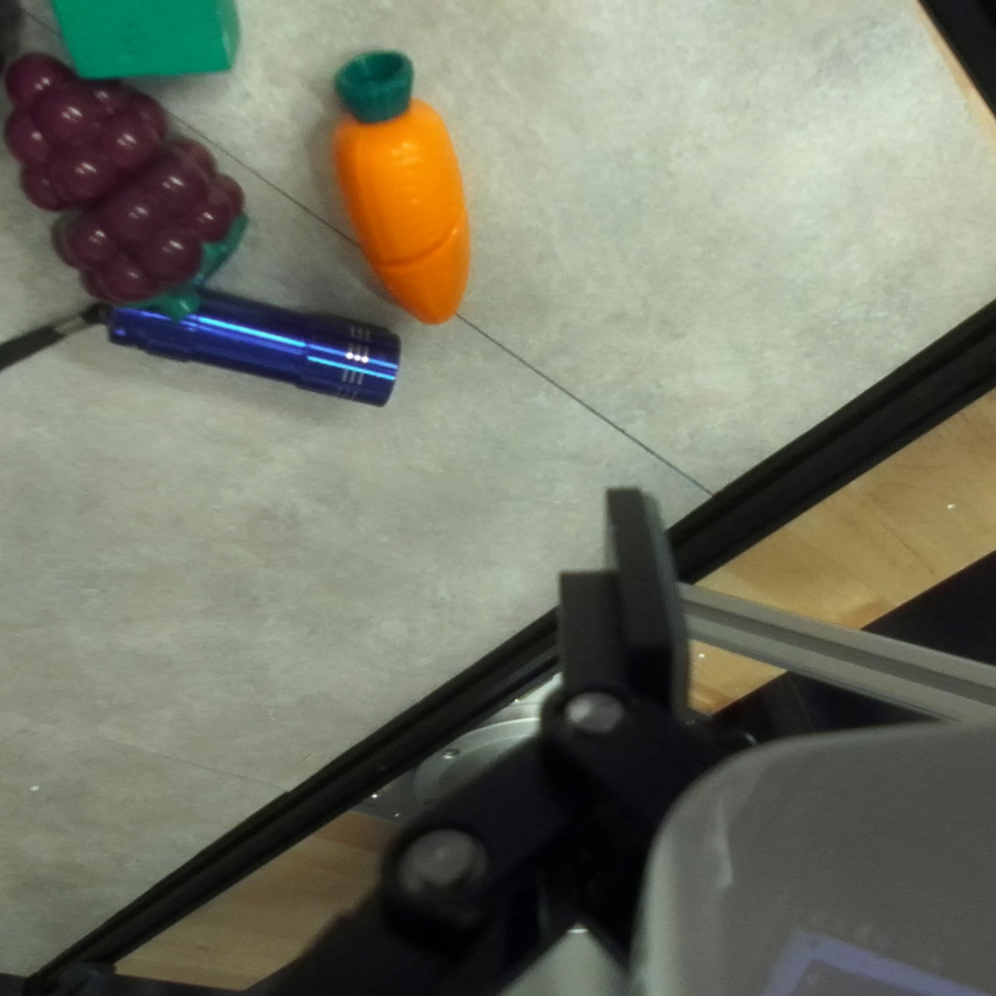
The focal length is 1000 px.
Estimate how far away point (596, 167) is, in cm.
30.5
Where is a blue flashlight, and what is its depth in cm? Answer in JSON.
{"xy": [266, 347], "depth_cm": 31.2}
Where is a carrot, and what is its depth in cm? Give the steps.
Position in the image: (409, 199)
Edges: (342, 203), (461, 174)
Apparent span = sqrt((461 - 342)**2 + (203 - 174)**2) = 122 px
True span ~ 3.4 cm
Distance from the camera = focal length * true span / apparent span = 1000 * 3.4 / 122 = 27.9 cm
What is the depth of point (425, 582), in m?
0.439
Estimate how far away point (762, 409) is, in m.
0.392
